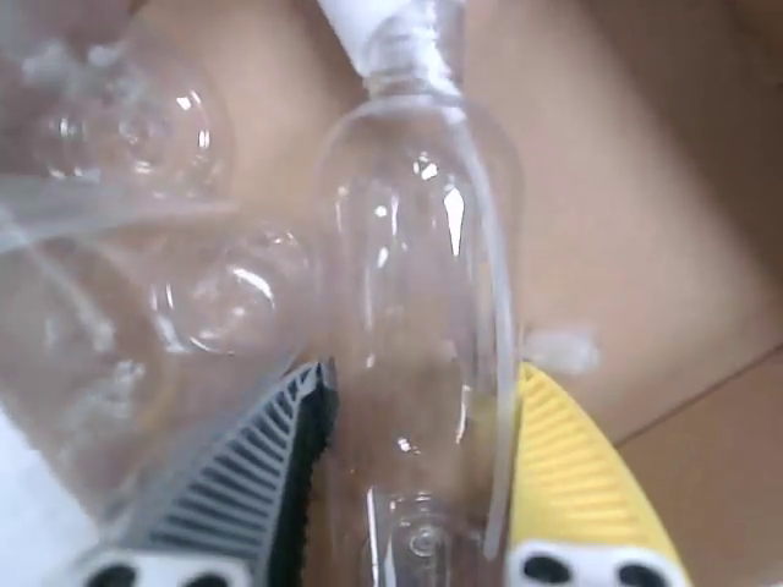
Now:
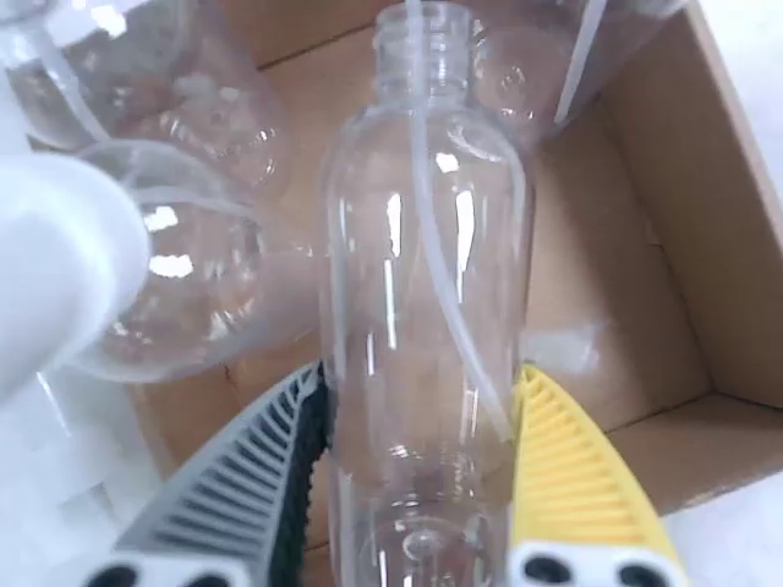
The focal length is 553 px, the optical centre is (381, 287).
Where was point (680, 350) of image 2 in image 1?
out of view
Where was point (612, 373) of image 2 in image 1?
[747, 286]
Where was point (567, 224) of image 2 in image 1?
[636, 88]
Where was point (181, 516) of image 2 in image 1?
on the gripper
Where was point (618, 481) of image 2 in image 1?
on the gripper
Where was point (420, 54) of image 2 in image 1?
moved
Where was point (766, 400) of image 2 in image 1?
out of view
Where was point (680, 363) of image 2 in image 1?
out of view
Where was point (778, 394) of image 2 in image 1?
out of view
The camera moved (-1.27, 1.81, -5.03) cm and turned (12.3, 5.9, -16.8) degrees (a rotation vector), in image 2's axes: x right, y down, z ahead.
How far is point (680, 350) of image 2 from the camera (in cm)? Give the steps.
In image 1: out of view, so can't triangulate
Depth by eye ≈ 16.5 cm
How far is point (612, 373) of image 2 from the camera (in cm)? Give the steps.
In image 1: (747, 286)
Lens distortion: small
Corrected for the turn = (747, 286) rotated by (-12.3, -5.9, 16.8) degrees = (652, 499)
Disparity in y = 499 - 373 = 126 px
Pixels from centre = 499 - 287 = 212 px
Depth = (focal length * move down - pixels from centre * move ahead) / disparity = (553 * 1.81 - 212 * (-5.03)) / 126 = (1000.93 - (-1066.36)) / 126 = 2067.29 / 126 = 16.4 cm
